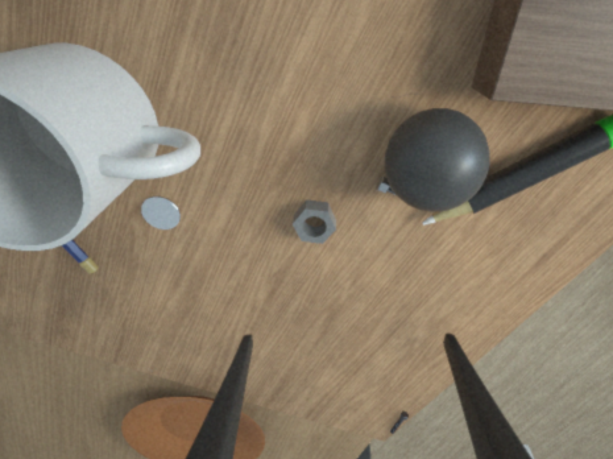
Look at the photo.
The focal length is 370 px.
The jaws are nearer to one of the spot at pixel (195,174) and the ball at (437,160), namely the ball at (437,160).
To bring the tool in line with the plate at (177,429), nudge it left.
Along where the gripper points, the separation between its tips and the coin at (161,213) is 117 mm.
Distance from the claw tips to the nut at (310,230) is estimated at 116 mm.
The straight-line distance between the gripper tips and the spot at pixel (215,50) is 167 mm.
Laterally, the mug at (17,160) lies away from the gripper tips by 185 mm left.
The distance from the fingertips to the bolt at (400,421) is 290 mm.
With the gripper as reference, the marker at (545,164) sits to the right.
